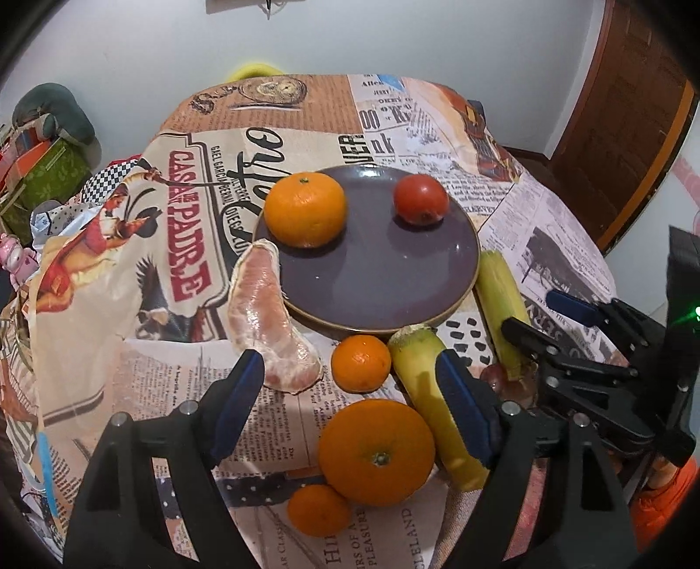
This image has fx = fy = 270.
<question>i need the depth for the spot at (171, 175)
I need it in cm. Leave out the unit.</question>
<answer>27.2</answer>
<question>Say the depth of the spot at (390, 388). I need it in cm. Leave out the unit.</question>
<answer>16.7</answer>
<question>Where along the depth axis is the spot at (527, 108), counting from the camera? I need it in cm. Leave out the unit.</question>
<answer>124.5</answer>
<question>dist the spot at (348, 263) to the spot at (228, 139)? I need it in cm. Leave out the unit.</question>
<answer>28.7</answer>
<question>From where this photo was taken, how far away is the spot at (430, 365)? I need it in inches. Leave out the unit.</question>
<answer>5.9</answer>
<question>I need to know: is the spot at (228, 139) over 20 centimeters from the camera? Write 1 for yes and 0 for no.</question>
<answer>1</answer>
